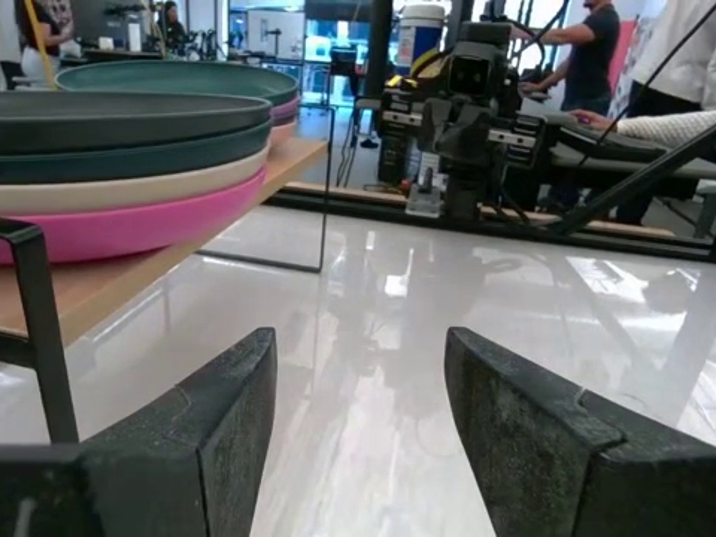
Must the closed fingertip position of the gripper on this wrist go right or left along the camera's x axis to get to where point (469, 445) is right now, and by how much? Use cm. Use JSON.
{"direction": "right", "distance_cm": 2.0}

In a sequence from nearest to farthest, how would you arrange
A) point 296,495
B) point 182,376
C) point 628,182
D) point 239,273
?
point 296,495 < point 182,376 < point 239,273 < point 628,182

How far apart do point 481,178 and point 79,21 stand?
4.401m

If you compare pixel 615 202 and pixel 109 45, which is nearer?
pixel 615 202

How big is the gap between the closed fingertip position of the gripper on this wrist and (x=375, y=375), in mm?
295

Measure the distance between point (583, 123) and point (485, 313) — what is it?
37.08 inches

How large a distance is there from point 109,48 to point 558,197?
4.241m

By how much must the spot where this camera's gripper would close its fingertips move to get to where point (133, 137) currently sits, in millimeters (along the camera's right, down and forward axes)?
(-79, -66, 53)

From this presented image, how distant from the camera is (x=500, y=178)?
736mm

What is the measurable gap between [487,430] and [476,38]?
587mm

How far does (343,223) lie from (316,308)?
285 mm

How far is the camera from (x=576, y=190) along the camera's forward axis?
1125mm

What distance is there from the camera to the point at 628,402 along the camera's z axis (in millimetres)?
401

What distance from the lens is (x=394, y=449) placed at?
32.4 centimetres

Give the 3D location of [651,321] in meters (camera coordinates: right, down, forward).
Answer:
(0.312, 0.057, 0.539)

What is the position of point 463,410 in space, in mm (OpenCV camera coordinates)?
(20, 28, 96)

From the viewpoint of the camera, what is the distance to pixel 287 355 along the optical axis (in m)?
0.407

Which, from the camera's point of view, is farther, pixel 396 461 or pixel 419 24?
pixel 419 24

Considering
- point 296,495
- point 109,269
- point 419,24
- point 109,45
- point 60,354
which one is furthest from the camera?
point 109,45

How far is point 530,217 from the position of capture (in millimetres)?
804

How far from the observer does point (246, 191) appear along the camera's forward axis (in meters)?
0.225

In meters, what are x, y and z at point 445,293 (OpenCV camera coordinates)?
(0.096, 0.028, 0.552)

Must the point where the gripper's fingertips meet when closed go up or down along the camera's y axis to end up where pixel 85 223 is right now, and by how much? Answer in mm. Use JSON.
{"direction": "up", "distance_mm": 37}

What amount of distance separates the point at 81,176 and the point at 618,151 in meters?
1.169

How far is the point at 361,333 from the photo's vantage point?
0.454m

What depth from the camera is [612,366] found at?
44.8 cm

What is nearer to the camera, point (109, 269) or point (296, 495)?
point (109, 269)
